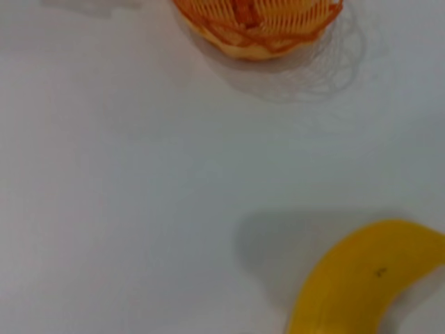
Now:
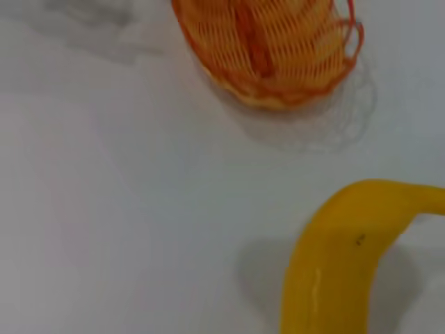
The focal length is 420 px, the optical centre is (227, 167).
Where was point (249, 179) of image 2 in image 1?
[235, 131]
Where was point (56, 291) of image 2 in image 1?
[41, 249]
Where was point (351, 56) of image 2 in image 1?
[337, 1]
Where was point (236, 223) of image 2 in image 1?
[222, 175]
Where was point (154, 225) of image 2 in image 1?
[139, 181]
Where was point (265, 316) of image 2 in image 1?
[253, 265]
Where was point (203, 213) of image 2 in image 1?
[188, 167]
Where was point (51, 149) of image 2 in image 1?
[29, 108]
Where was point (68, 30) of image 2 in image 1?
out of view
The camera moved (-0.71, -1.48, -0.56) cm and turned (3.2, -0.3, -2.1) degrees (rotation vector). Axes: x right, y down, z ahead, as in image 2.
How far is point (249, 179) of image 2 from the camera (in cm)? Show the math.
Match in image 1: (235, 131)
Lens distortion: small
Corrected for the turn = (235, 131) rotated by (-3.2, 0.3, 2.1) degrees = (238, 155)
Parallax in y = 155 − 179 = -24 px
Pixels from centre = 155 − 167 = -12 px
Depth = (focal length × move down − pixels from centre × move ahead) / parallax = (420 × (-1.48) − (-12) × (-0.56)) / (-24) = (-621.6 − 6.72) / (-24) = -628.32 / (-24) = 26.2 cm
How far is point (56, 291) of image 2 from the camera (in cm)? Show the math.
Match in image 1: (41, 249)
Lens distortion: small
Corrected for the turn = (41, 249) rotated by (-3.2, 0.3, 2.1) degrees = (38, 266)
Parallax in y = 266 − 291 = -25 px
Pixels from centre = 266 − 167 = 99 px
Depth = (focal length × move down − pixels from centre × move ahead) / parallax = (420 × (-1.48) − 99 × (-0.56)) / (-25) = (-621.6 − (-55.44)) / (-25) = -566.16 / (-25) = 22.6 cm
